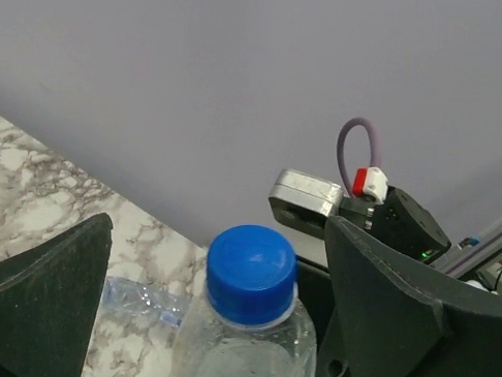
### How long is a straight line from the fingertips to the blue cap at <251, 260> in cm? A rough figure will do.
Looks like 2cm.

